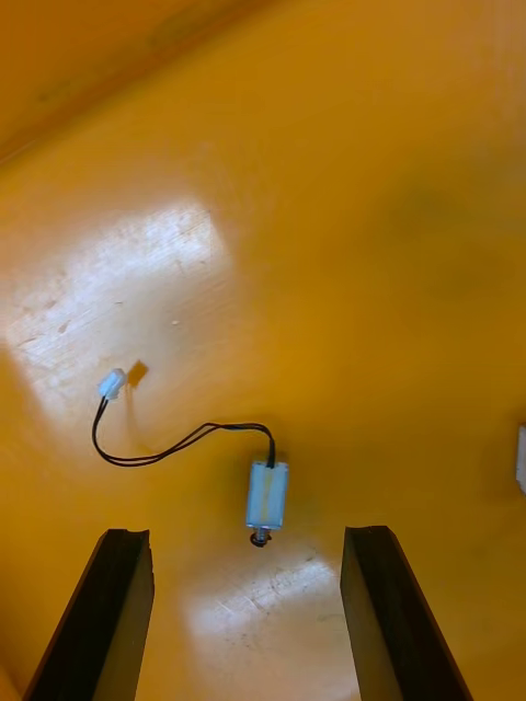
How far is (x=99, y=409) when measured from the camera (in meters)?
0.131

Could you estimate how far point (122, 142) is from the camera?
0.125m

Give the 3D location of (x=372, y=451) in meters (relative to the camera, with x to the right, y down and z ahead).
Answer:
(0.037, 0.035, 0.134)

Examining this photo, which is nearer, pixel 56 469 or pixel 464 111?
pixel 464 111

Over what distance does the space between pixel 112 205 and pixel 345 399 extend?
3.60 inches

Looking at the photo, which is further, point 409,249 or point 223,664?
point 223,664

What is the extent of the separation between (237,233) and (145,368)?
0.050m

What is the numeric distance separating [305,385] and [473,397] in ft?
0.167

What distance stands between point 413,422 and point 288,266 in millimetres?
61

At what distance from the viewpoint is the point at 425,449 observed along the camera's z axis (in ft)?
0.436

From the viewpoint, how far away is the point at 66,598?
0.149m

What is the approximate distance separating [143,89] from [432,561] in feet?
0.559

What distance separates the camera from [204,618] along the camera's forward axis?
147 millimetres

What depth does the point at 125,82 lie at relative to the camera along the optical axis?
0.122 meters

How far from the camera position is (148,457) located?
13.8cm

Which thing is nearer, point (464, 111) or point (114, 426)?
point (464, 111)

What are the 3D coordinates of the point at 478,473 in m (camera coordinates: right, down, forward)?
(0.070, 0.042, 0.133)

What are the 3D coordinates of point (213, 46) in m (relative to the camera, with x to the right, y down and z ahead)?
(-0.011, -0.082, 0.120)

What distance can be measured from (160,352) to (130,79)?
8.0 cm

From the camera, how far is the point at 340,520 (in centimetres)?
13.8

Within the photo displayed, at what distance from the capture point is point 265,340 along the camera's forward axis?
13.1cm
